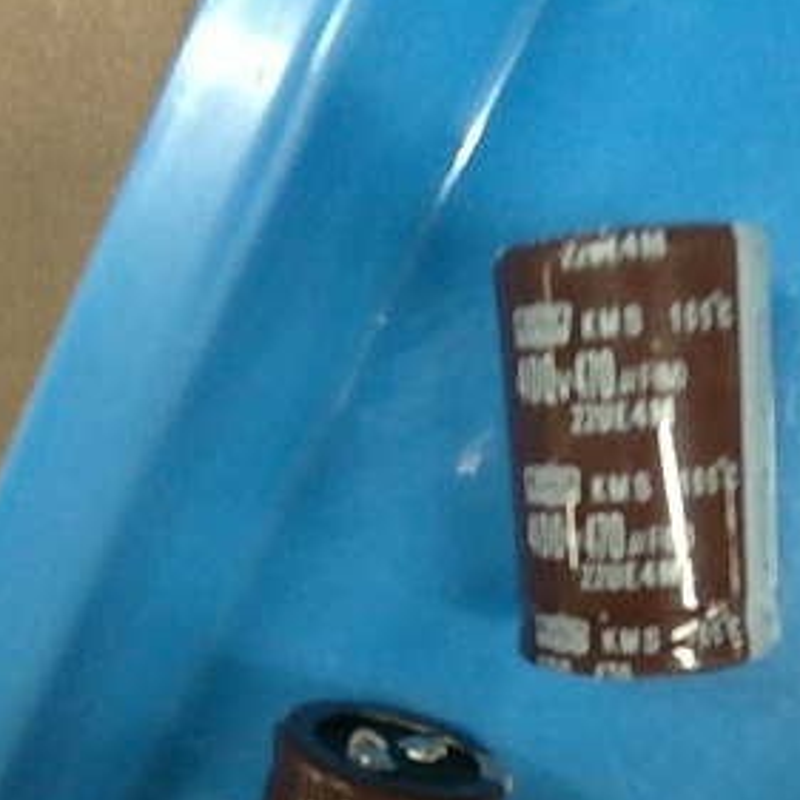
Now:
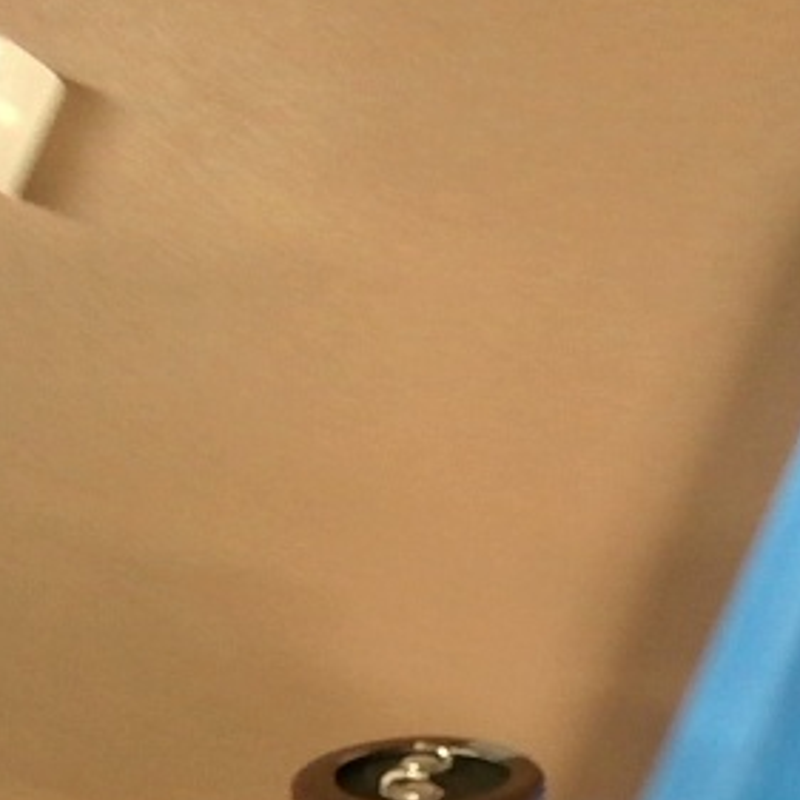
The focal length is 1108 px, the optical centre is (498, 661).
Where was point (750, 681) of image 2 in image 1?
[164, 280]
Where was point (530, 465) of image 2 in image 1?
out of view
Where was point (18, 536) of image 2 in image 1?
out of view
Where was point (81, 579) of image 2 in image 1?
out of view
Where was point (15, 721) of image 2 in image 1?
out of view
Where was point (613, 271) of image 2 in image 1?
out of view
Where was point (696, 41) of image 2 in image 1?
out of view
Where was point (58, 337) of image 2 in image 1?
out of view
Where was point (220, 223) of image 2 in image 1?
out of view
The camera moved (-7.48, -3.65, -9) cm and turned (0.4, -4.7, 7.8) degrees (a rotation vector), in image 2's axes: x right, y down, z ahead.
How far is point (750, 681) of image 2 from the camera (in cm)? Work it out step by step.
In image 1: (164, 280)
Lens distortion: small
Corrected for the turn = (164, 280) rotated by (-0.4, 4.7, -7.8) degrees = (215, 339)
Disparity in x = 215 - 750 = -535 px
Pixels from centre = 215 - 498 = -283 px
Depth = (focal length * move right - pixels from centre * move ahead) / disparity = (1108 * (-7.48) - (-283) * (-9)) / (-535) = (-8287.84 - 2547) / (-535) = -10834.84 / (-535) = 20.3 cm
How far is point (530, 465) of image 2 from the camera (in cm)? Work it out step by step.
In image 1: out of view, so can't triangulate
Depth: about 22.7 cm
